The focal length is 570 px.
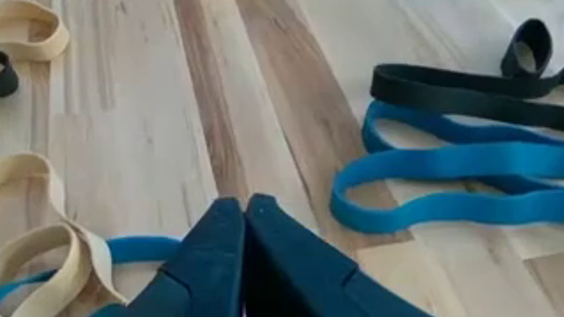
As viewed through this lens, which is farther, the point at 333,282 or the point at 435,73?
the point at 435,73

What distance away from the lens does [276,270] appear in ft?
0.255

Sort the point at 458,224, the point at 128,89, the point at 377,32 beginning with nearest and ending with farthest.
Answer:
the point at 458,224 → the point at 128,89 → the point at 377,32

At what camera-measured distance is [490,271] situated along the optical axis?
28.2 cm

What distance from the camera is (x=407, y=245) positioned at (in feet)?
0.940

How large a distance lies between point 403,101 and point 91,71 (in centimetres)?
18.8

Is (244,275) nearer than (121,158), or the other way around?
(244,275)

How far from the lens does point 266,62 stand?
0.366 meters

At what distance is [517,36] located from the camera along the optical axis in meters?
0.377

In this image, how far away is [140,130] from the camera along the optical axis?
0.319 meters

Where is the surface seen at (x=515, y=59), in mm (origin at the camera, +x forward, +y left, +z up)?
(366, -138, 60)

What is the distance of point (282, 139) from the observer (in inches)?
12.74

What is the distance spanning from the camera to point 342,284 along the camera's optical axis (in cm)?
7.3

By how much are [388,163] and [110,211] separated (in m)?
0.143

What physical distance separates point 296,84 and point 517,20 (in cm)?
17.0

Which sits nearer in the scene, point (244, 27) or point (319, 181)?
point (319, 181)

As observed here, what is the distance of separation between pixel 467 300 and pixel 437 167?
0.067 m

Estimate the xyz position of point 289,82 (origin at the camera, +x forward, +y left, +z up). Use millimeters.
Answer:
(355, -3, 47)

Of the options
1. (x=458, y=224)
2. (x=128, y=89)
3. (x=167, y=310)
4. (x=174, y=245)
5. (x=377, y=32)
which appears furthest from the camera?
(x=377, y=32)

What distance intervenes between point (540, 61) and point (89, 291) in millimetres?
294

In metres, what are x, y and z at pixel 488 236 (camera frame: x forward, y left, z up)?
(0.294, -0.096, -0.036)

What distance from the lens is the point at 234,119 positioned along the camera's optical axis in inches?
13.02

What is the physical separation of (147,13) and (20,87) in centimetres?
10.6
